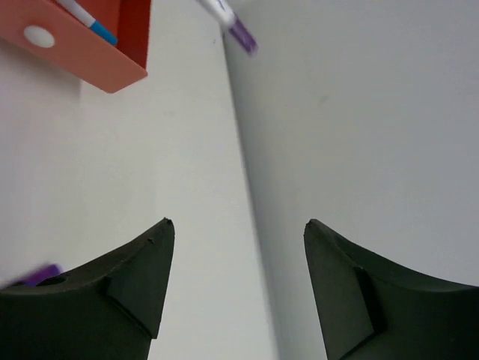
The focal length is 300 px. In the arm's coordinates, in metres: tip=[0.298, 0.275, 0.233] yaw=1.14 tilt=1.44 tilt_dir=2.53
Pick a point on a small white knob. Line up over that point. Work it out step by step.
Small white knob: pixel (35, 34)
Going straight down, the gripper lands at: (26, 282)
Gap right in the picture ≈ -0.089 m, ignoring height (the point only appears right of the landing spot because of the viewpoint)
Gap up in the picture ≈ 0.178 m
Picture right, in the arm's axes = (cos(yaw), sin(yaw)) = (cos(1.14), sin(1.14)) = (0.418, 0.909)
Picture up, in the arm's axes = (-sin(yaw), cos(yaw)) = (-0.909, 0.418)
Move = gap right · picture right + gap up · picture up = -0.089 · (0.418, 0.909) + 0.178 · (-0.909, 0.418) = (-0.199, -0.006) m
Goal = tip + move = (0.298, 0.275) + (-0.199, -0.006) = (0.099, 0.269) m
Distance to move = √((-0.199)² + (-0.006)²) = 0.199 m
Lined up before the move (within 0.02 m)? 0.199 ≥ 0.02, so no
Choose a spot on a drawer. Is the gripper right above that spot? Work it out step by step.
Drawer: pixel (108, 67)
Going straight down, the gripper lands at: (26, 282)
Gap right in the picture ≈ -0.028 m, ignoring height (the point only appears right of the landing spot because of the viewpoint)
Gap up in the picture ≈ 0.192 m
Picture right, in the arm's axes = (cos(yaw), sin(yaw)) = (cos(1.14), sin(1.14)) = (0.418, 0.909)
Picture up, in the arm's axes = (-sin(yaw), cos(yaw)) = (-0.909, 0.418)
Move = gap right · picture right + gap up · picture up = -0.028 · (0.418, 0.909) + 0.192 · (-0.909, 0.418) = (-0.186, 0.055) m
Goal = tip + move = (0.298, 0.275) + (-0.186, 0.055) = (0.112, 0.330) m
Distance to move = √((-0.186)² + 0.055²) = 0.194 m
Lined up (within 0.02 m)? 0.194 ≥ 0.02, so no
